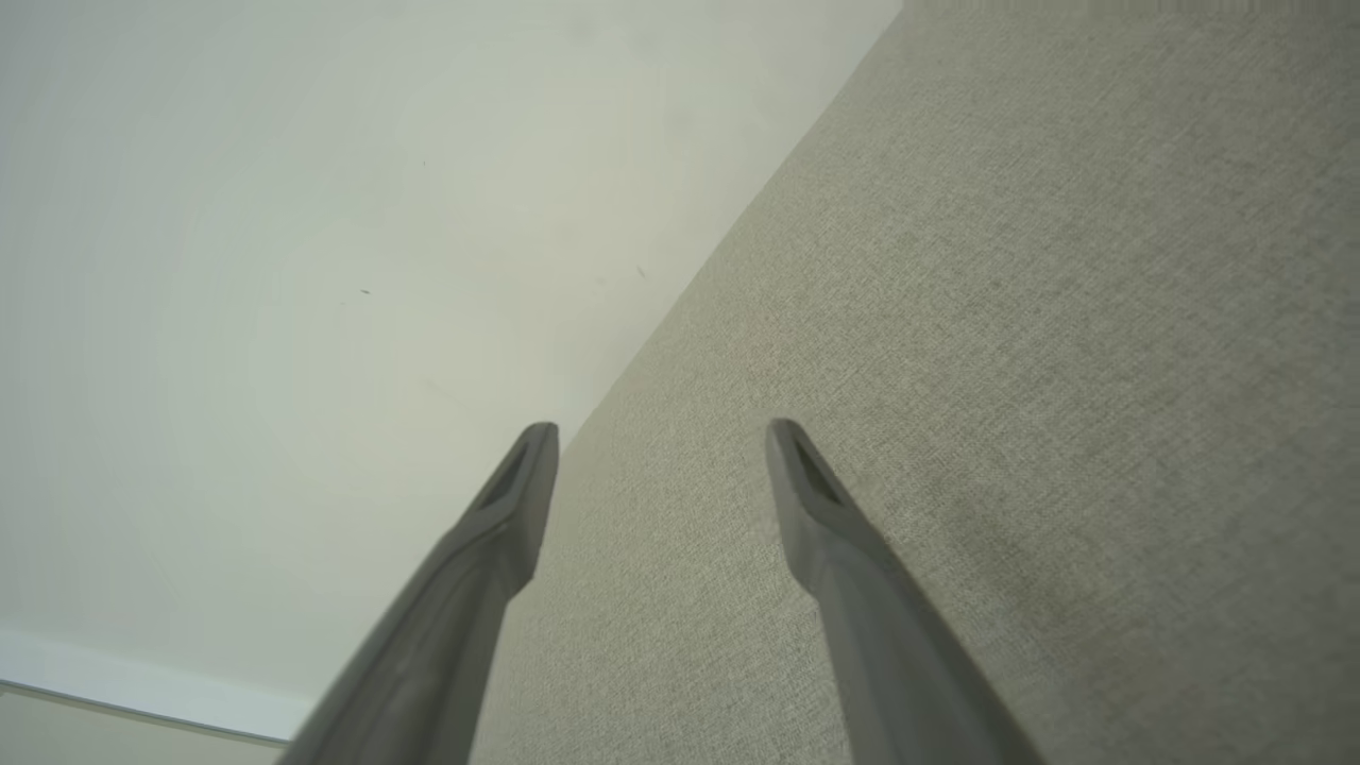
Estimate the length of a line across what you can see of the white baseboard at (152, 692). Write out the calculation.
Physical span ≈ 9.3 cm
Endpoints: (147, 717), (158, 666)
Span in pixels = √((158 − 147)² + (717 − 666)²) = 52 px
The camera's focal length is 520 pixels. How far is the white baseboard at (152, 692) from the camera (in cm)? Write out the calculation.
Distance from the camera = focal length × physical span / span in pixels = 520 × 9.3 / 52 = 93.0 cm
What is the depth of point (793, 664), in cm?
17.6
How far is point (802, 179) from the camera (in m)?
0.330
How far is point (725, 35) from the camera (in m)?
0.473
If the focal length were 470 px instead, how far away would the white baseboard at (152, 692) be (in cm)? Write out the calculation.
Distance from the camera = focal length × physical span / span in pixels = 470 × 9.3 / 52 = 84.1 cm
